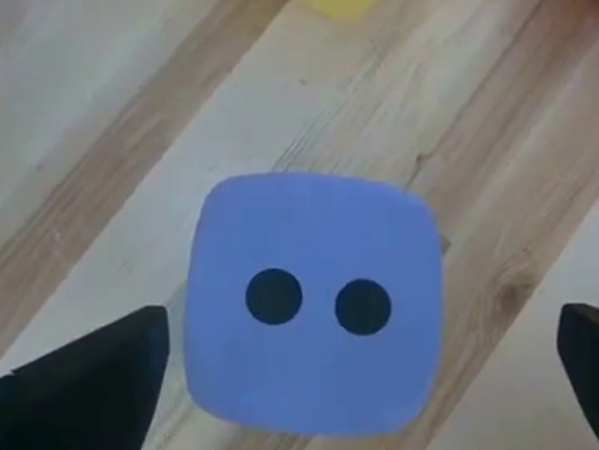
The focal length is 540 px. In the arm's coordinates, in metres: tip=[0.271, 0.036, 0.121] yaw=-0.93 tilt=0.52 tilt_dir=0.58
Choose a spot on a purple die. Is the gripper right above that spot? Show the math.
Purple die: at (306, 302)
Where the gripper would land: (350, 325)
Error right in the picture ≈ -0.013 m
Error up in the picture ≈ 0.006 m
Picture right, in the arm's axes = (cos(yaw), sin(yaw)) = (cos(-0.93), sin(-0.93)) = (0.598, -0.802)
Picture up, in the arm's axes = (-sin(yaw), cos(yaw)) = (0.802, 0.598)
Move = error right · picture right + error up · picture up = -0.013 · (0.598, -0.802) + 0.006 · (0.802, 0.598) = (-0.003, 0.014) m
Target = tip + move = (0.271, 0.036) + (-0.003, 0.014) = (0.268, 0.050) m
Distance to move = √((-0.003)² + 0.014²) = 0.014 m
Lined up (within 0.02 m)? 0.014 < 0.02, so yes
